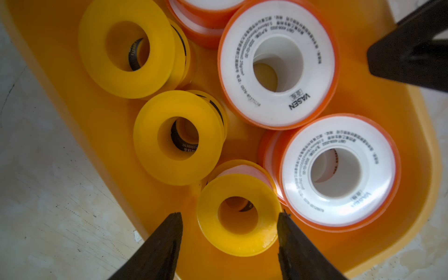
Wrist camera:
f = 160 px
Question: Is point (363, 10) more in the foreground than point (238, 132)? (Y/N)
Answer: Y

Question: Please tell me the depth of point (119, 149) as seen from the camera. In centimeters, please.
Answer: Estimated at 9.7 cm.

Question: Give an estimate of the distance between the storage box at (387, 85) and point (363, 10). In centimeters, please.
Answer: My estimate is 4.0 cm.

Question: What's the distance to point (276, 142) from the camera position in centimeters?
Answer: Point (276, 142) sits about 11.3 cm away.

